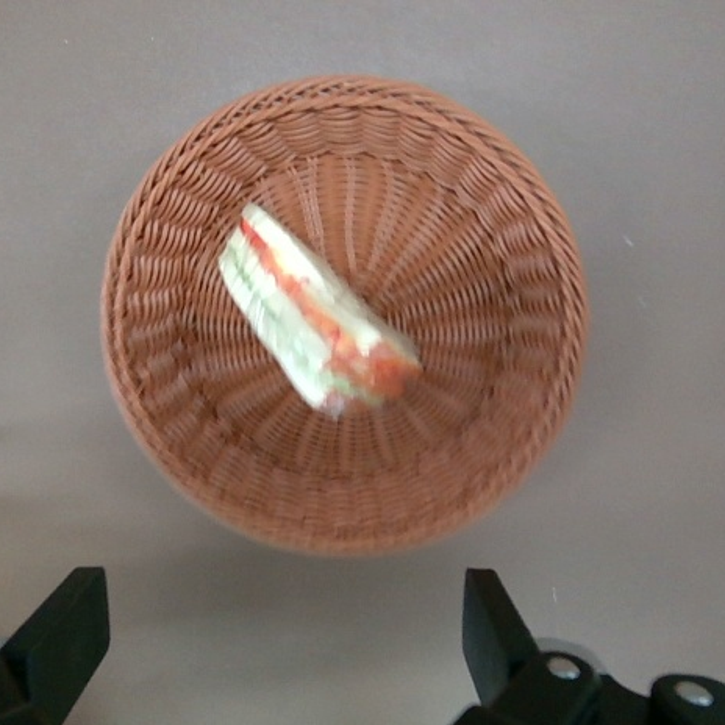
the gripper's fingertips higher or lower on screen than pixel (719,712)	higher
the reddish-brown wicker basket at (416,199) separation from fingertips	0.280 m
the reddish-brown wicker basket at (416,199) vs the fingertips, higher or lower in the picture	higher
